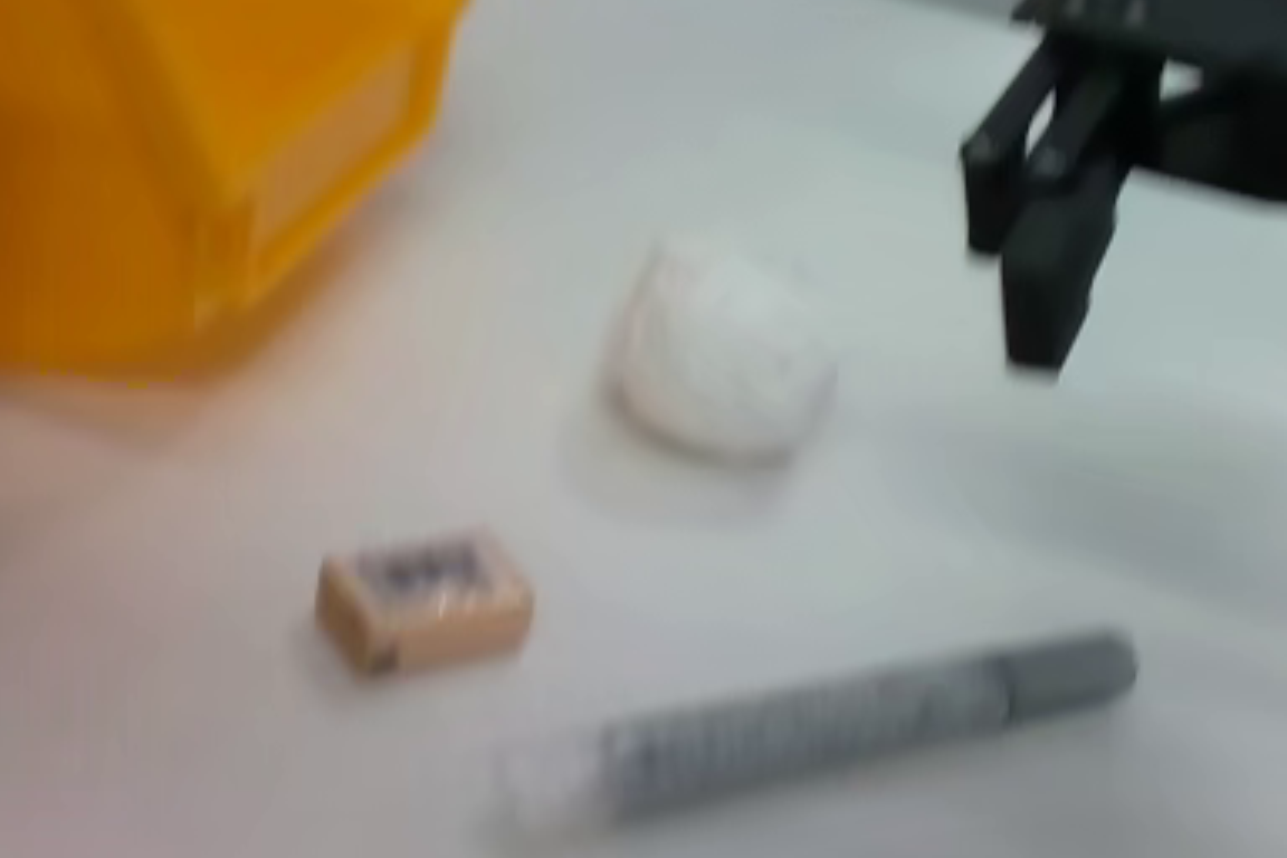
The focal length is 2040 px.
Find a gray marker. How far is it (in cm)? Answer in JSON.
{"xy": [641, 769], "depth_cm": 33.8}
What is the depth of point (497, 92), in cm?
61.4
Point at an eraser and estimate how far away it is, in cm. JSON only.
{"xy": [447, 601], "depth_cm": 36.4}
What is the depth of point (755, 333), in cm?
44.3
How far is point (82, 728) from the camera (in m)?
0.333
